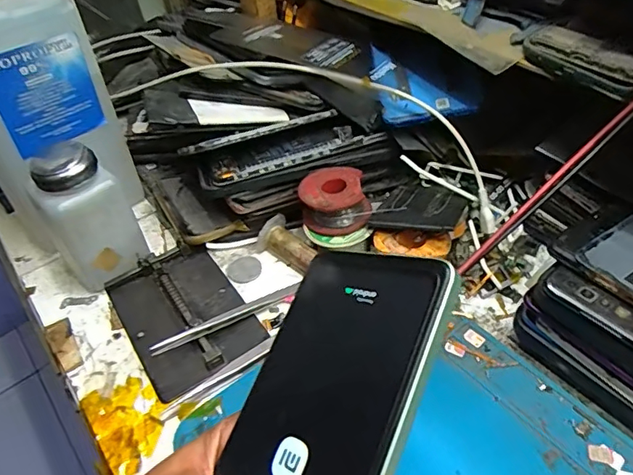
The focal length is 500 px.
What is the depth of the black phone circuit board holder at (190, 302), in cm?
35.3
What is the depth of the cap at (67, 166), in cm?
33.7
